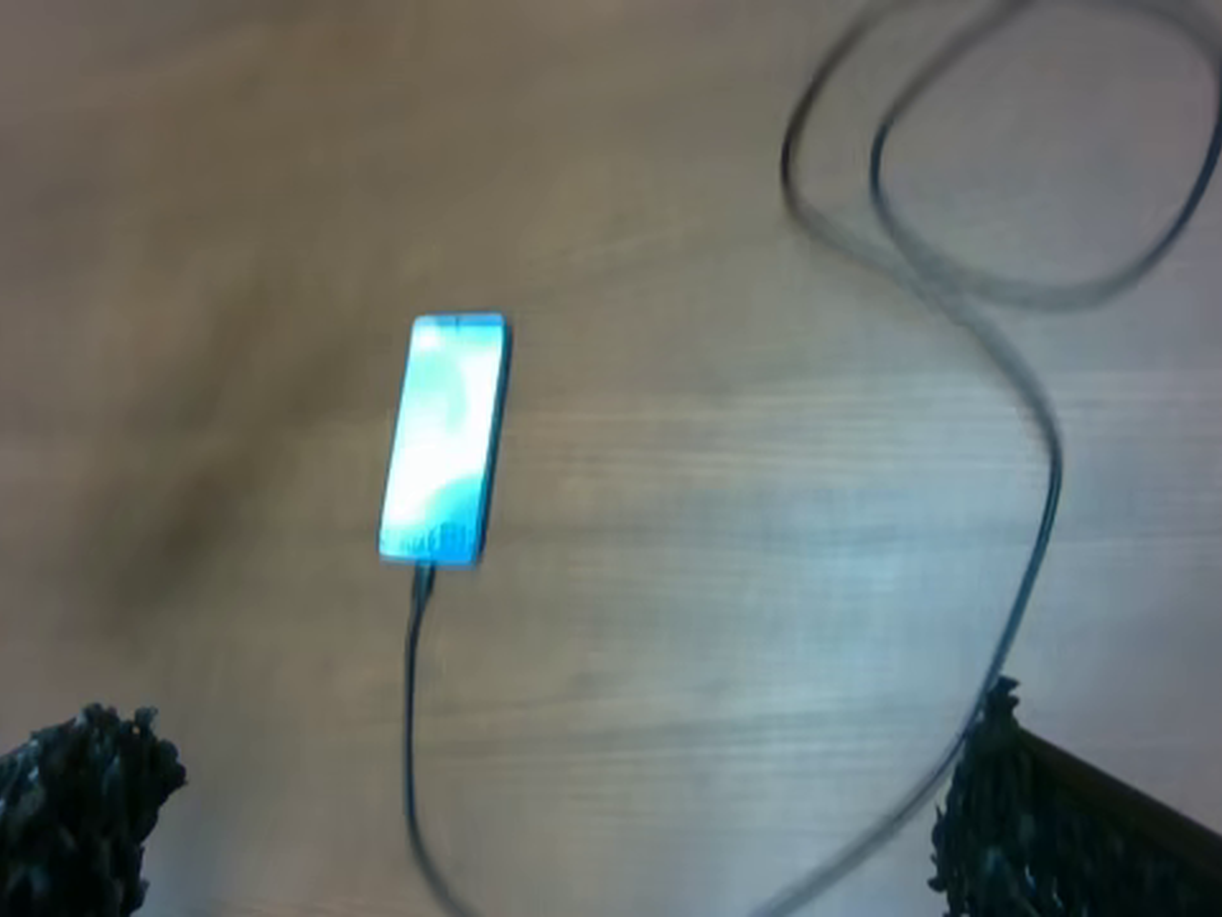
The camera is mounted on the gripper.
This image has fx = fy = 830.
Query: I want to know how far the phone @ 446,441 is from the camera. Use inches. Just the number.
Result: 21.2
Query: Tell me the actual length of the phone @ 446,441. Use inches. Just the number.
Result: 6.4
